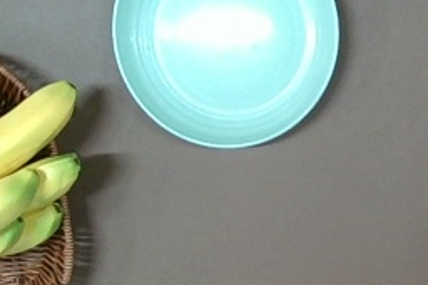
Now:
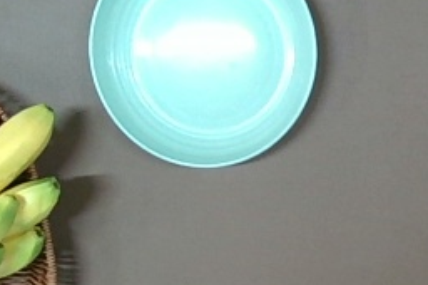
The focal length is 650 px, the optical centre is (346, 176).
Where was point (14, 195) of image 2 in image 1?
[35, 170]
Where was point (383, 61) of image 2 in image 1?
[404, 47]
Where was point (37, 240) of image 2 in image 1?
[56, 216]
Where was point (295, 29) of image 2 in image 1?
[317, 12]
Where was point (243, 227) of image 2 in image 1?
[259, 208]
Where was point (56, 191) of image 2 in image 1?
[76, 168]
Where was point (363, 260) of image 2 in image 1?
[378, 245]
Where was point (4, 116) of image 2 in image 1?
[25, 92]
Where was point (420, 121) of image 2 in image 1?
out of view
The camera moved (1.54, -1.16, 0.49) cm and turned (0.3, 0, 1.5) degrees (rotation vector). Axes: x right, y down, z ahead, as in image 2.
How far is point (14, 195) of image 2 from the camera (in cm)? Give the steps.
Same point in image 1: (35, 170)
Lens distortion: small
Corrected for the turn = (35, 170) rotated by (-0.3, 0, -1.5) degrees = (35, 182)
Disparity in x = 35 − 14 = 21 px
Pixels from centre = 35 − 346 = -311 px
Depth = (focal length × move right − pixels from centre × move ahead) ÷ disparity = (650 × 1.54 − (-311) × 0.49) ÷ 21 = (1001 − (-152.39)) ÷ 21 = 1153.39 ÷ 21 = 54.9 cm
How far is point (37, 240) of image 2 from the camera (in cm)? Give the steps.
Same point in image 1: (56, 216)
Lens distortion: small
Corrected for the turn = (56, 216) rotated by (-0.3, 0, -1.5) degrees = (57, 227)
Disparity in x = 57 − 37 = 20 px
Pixels from centre = 57 − 346 = -289 px
Depth = (focal length × move right − pixels from centre × move ahead) ÷ disparity = (650 × 1.54 − (-289) × 0.49) ÷ 20 = (1001 − (-141.61)) ÷ 20 = 1142.61 ÷ 20 = 57.1 cm
